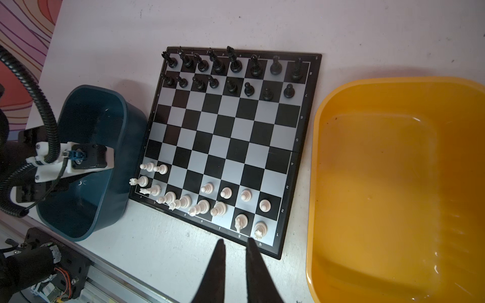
Prompt: Left of the end effector or right of it, where's the yellow tray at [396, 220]?
Response: Right

Prompt: How far should the hand move laterally to line up with the black-framed chequered board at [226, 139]?
Response: 0.8 cm left

Prompt: Could you estimate how far the black-framed chequered board is from the camera?
Response: Approx. 27.7 cm

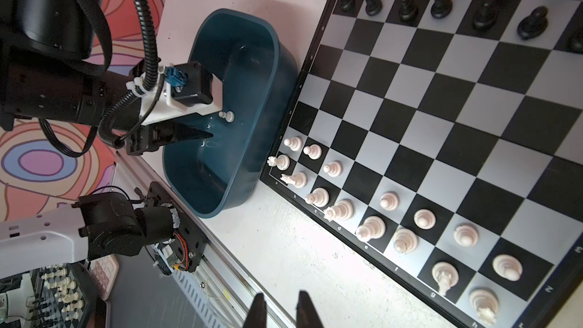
Prompt: Left of the end effector or right of it, where's the black-framed chequered board at [491, 125]?
Response: Right

Prompt: Could you estimate how far the black-framed chequered board at [491, 125] is from the camera?
Response: Approx. 19.4 cm

